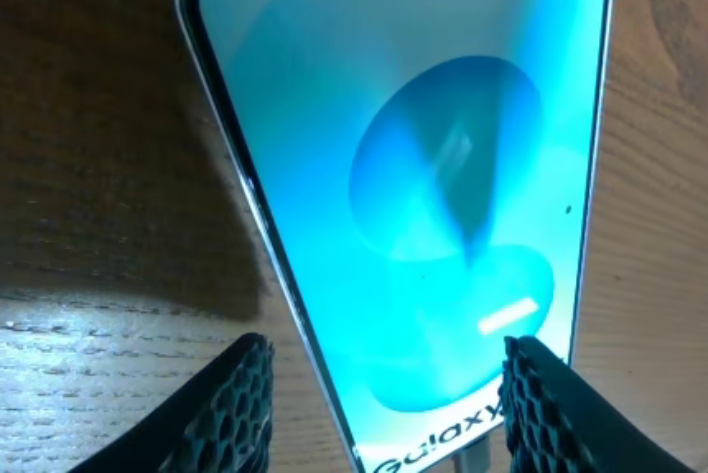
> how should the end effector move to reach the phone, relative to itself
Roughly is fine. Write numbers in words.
Right zero centimetres, up six centimetres, forward one centimetre.
